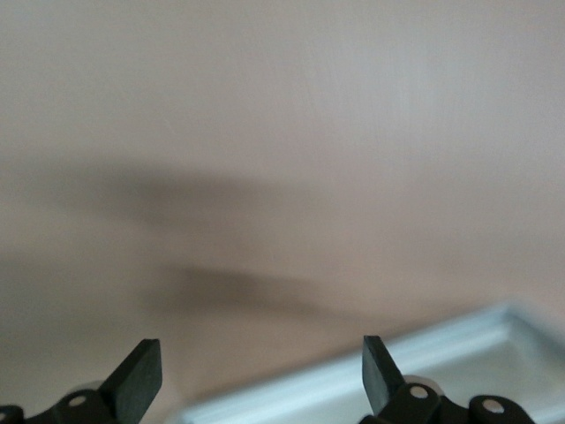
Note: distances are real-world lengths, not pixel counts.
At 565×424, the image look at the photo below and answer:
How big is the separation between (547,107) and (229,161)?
0.726 feet

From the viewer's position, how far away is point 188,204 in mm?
241

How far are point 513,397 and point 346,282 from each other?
0.139 m

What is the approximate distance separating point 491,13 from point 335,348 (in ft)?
0.848

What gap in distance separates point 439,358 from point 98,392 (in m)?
0.225

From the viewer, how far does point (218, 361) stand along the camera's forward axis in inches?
10.70

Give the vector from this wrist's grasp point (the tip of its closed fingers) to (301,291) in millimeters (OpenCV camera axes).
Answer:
(23, -5, 95)

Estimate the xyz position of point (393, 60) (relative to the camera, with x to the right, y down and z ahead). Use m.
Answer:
(0.071, -0.102, 0.223)

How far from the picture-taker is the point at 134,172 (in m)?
0.235

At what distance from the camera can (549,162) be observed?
24.1cm

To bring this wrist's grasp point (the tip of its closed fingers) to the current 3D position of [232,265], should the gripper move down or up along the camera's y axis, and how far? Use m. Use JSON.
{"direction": "up", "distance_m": 0.026}

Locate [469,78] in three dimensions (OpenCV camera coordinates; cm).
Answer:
(12.3, -9.2, 22.7)

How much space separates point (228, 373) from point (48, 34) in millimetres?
269

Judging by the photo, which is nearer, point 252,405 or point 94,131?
point 94,131

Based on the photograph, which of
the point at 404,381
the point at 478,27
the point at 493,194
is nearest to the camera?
the point at 404,381

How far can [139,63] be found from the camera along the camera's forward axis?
0.219m

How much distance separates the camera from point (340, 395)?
0.250 m

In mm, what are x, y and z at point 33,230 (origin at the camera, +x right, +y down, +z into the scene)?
(-180, 10, 242)

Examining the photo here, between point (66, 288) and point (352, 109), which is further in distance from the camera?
point (66, 288)

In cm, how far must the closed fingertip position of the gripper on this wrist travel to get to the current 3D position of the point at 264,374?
12.9

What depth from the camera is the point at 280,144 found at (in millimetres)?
234

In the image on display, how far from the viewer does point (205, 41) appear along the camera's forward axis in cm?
21.7

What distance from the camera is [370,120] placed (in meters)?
0.232

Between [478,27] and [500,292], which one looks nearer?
[478,27]

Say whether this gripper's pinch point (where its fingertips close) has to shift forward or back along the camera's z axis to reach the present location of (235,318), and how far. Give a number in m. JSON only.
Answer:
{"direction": "forward", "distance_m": 0.099}

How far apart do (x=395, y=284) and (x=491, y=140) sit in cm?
12.3

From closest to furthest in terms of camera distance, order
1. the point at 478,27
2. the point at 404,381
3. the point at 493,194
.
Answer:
the point at 404,381
the point at 478,27
the point at 493,194
